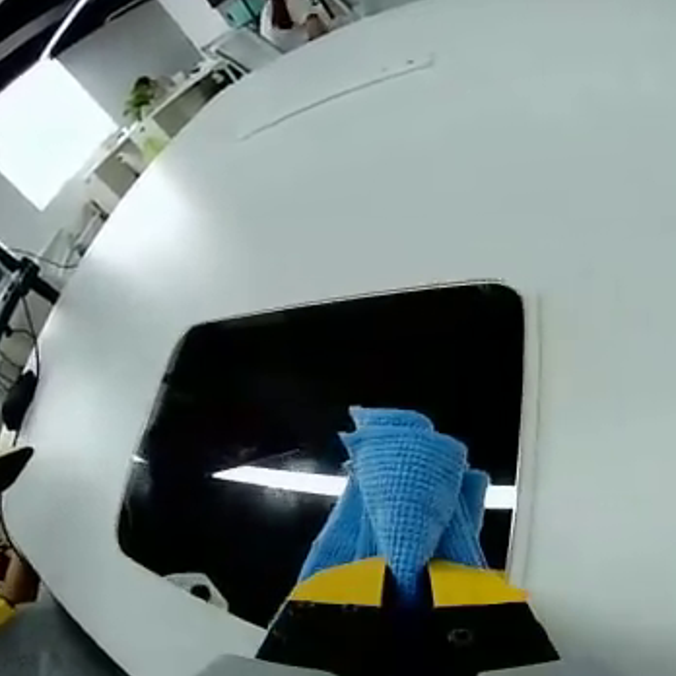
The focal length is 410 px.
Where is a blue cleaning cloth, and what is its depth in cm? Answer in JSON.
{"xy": [410, 506], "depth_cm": 10.1}
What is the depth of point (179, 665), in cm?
14.8
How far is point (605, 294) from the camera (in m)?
0.15
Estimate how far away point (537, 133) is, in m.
0.22
